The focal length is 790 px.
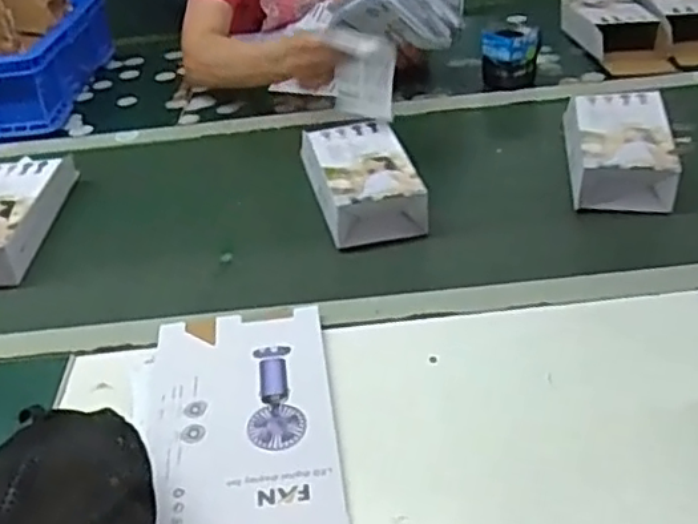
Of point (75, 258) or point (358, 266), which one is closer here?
point (358, 266)

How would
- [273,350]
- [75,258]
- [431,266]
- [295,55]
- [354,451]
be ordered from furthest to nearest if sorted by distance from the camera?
[75,258]
[295,55]
[431,266]
[273,350]
[354,451]

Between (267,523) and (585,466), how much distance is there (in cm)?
23.2

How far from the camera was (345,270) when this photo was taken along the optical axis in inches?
32.28

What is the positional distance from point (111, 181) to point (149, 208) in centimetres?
6.1

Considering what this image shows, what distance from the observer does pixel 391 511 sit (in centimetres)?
55.5

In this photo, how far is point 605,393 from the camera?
2.025 feet

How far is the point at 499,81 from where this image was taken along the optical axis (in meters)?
1.066

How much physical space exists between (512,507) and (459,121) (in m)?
0.586

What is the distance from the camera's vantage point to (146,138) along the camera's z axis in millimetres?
1050

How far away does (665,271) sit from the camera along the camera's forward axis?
2.319 ft

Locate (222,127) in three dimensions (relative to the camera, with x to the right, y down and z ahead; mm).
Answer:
(-171, -182, 1061)

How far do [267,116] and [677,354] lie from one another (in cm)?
64.1

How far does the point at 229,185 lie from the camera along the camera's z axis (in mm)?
1077

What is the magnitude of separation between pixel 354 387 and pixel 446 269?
213mm

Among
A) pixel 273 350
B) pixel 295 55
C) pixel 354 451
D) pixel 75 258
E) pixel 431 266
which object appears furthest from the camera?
pixel 75 258

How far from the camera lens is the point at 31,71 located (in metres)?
1.050

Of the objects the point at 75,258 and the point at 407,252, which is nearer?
the point at 407,252

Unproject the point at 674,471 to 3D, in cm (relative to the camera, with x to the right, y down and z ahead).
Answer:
(22.9, 14.7, 55.5)

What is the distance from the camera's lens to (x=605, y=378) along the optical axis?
626 millimetres

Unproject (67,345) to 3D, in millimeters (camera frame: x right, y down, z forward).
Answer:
(-260, 77, 728)

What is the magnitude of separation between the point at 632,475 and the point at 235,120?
0.714 m
